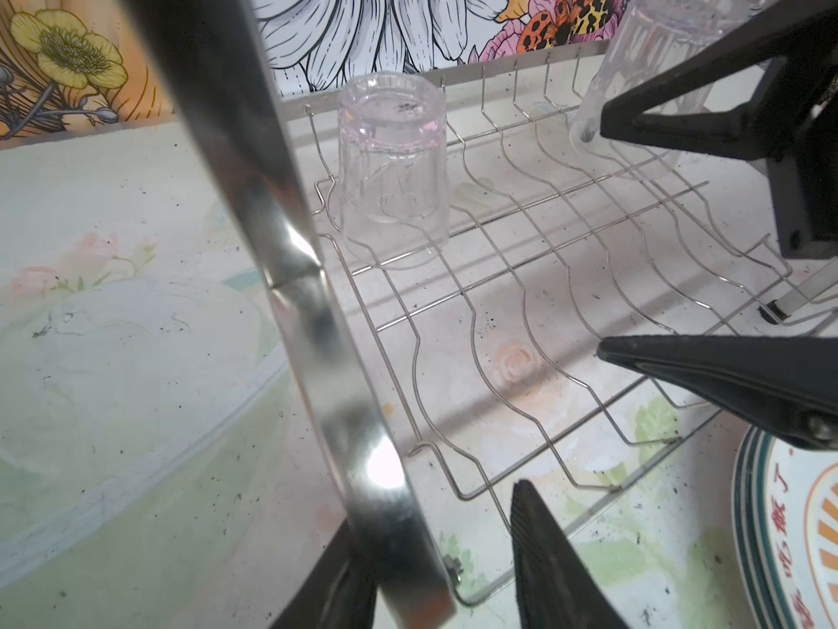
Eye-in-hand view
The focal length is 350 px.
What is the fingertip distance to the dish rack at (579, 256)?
The distance separating the dish rack at (579, 256) from the fingertips is 0.234 meters.
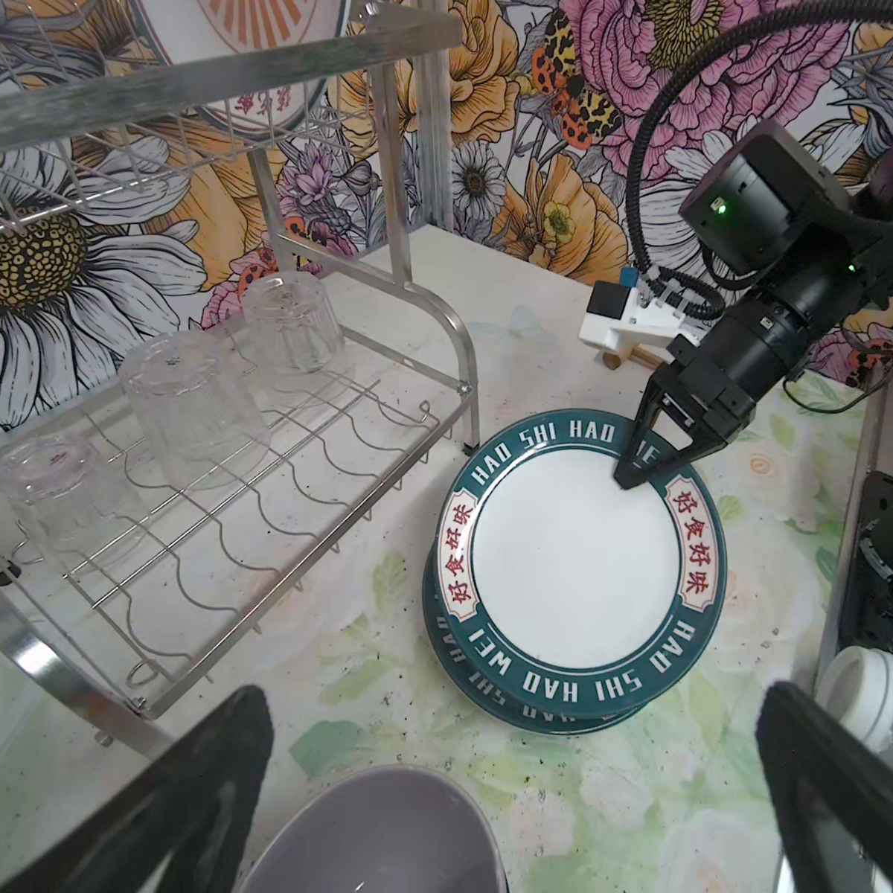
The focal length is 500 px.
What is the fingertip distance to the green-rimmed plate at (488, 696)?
The distance separating the green-rimmed plate at (488, 696) from the fingertips is 0.266 meters.
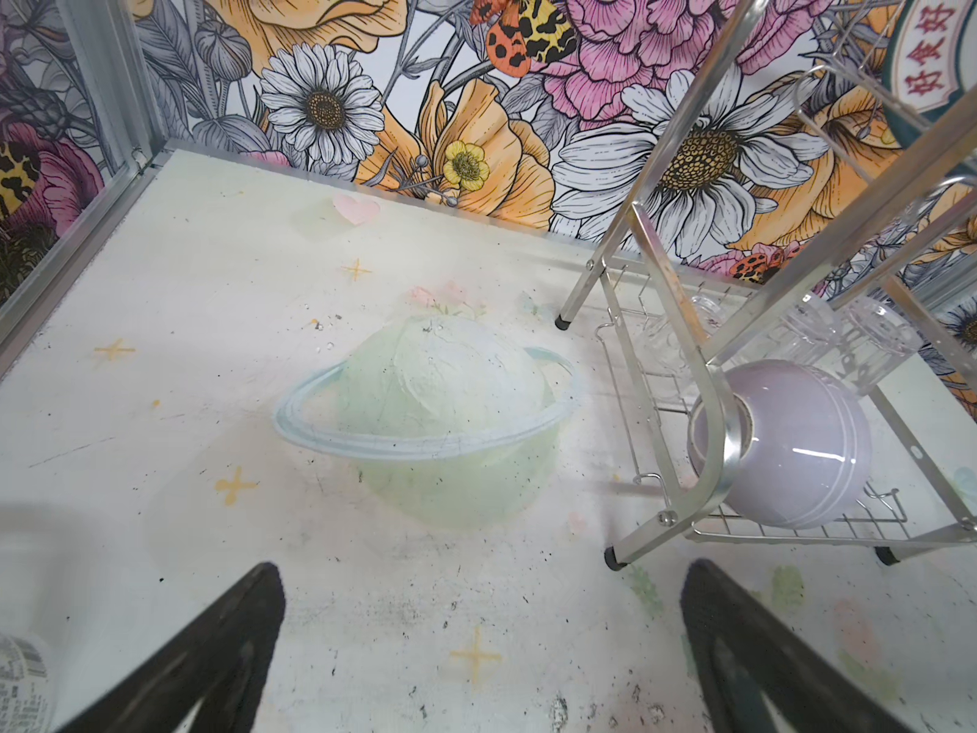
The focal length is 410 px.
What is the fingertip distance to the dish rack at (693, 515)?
The distance separating the dish rack at (693, 515) from the fingertips is 0.197 meters.
